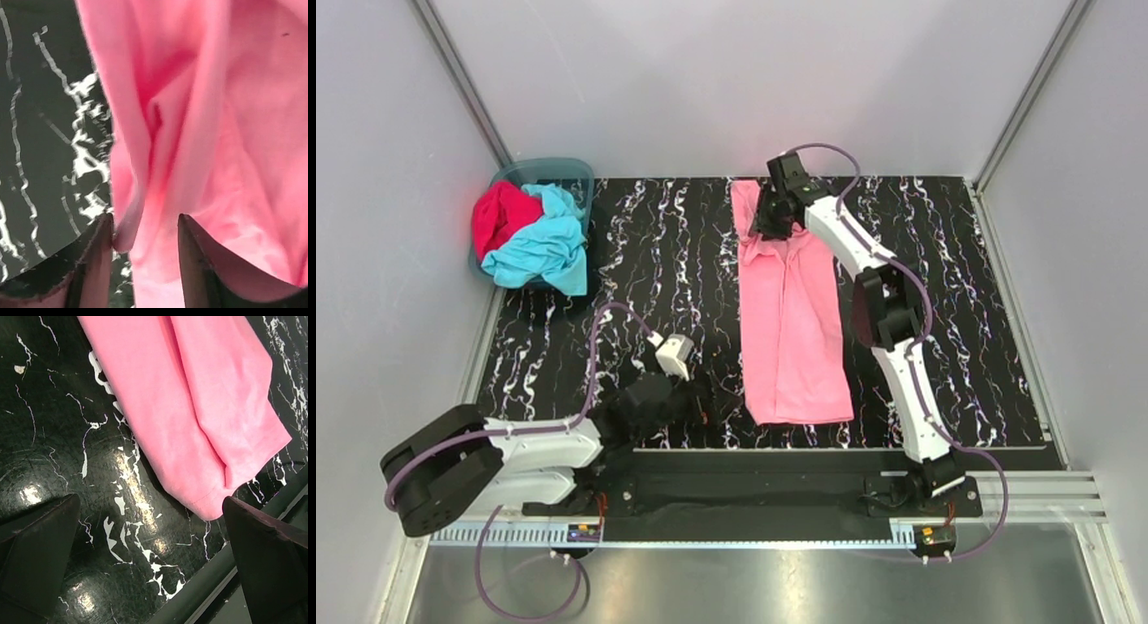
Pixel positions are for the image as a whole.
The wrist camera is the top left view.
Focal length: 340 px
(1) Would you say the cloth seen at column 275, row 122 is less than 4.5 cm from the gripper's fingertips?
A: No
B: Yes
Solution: A: No
